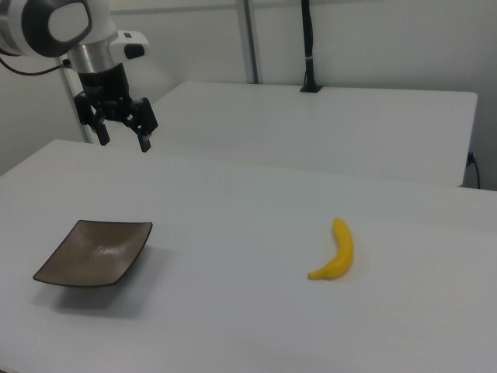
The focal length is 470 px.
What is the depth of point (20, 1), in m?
0.615
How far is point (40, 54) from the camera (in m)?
0.647
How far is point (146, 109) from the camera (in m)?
0.818
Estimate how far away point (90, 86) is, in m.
0.777
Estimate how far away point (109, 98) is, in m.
0.790
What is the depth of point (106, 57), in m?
0.747
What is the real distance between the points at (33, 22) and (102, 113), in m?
0.232
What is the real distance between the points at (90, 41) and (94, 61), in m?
0.031
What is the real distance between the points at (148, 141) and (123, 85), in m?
0.113
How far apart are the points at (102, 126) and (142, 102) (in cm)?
12.8
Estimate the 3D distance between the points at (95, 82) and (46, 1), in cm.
16.6
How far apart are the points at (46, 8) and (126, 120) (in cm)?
24.3
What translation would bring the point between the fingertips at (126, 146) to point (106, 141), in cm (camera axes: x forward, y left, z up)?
1.1, 4.2, 1.0
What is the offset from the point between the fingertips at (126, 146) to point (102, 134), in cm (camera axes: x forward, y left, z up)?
0.0, 4.4, 2.2
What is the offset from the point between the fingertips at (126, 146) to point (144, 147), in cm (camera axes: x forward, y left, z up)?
-3.0, -4.1, -0.4
